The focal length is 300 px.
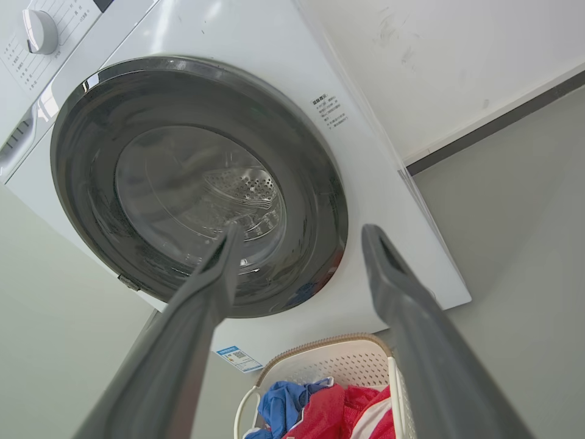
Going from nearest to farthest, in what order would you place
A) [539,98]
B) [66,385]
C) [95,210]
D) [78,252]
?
1. [95,210]
2. [539,98]
3. [66,385]
4. [78,252]

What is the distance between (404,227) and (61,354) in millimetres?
1313

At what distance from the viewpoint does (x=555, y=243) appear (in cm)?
59.3

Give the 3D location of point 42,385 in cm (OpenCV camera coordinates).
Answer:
(-87.8, 58.3, 103.1)

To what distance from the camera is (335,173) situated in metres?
0.401

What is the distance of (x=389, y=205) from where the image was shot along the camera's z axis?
475 millimetres

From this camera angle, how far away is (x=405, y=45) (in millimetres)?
850

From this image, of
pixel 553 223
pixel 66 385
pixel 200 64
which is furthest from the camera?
pixel 66 385

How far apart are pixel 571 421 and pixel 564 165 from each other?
1.909 ft

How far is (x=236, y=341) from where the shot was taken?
0.740 m

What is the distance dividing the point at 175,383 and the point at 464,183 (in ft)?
3.265

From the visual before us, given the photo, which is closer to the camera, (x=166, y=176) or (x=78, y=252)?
(x=166, y=176)

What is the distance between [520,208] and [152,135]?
2.637 feet

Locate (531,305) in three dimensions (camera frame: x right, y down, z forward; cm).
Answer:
(44.1, 16.0, 54.0)

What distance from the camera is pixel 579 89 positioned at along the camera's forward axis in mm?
848

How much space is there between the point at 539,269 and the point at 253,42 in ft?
2.152

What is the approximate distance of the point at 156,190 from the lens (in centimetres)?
55.0

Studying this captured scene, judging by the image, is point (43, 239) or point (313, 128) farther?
point (43, 239)

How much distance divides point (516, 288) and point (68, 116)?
0.817 meters

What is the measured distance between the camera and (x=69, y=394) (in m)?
1.084

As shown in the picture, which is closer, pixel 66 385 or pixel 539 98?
pixel 539 98

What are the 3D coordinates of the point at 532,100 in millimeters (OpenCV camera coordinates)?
(732, -364, 883)

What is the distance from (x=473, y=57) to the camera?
84.4cm
